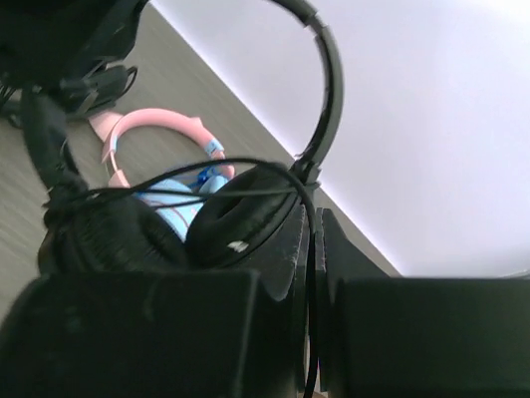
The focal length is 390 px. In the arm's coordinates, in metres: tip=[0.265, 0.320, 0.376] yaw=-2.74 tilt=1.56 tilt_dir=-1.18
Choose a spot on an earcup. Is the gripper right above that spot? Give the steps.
Earcup: at (237, 224)
Going straight down, the gripper lands at: (34, 366)
Offset right in the picture: about 0.000 m
Offset up in the picture: about 0.017 m
Picture right, in the arm's axes = (cos(yaw), sin(yaw)) = (cos(-2.74), sin(-2.74)) = (-0.920, -0.391)
Picture up, in the arm's axes = (-sin(yaw), cos(yaw)) = (0.391, -0.920)
Move = offset right * picture right + offset up * picture up = 0.000 * (-0.920, -0.391) + 0.017 * (0.391, -0.920) = (0.007, -0.016) m
Target = tip + move = (0.265, 0.320) + (0.007, -0.016) = (0.272, 0.304) m
Length of the move = sqrt(0.007^2 + (-0.016)^2) = 0.017 m
Lined up (within 0.02 m)? 0.017 < 0.02, so yes
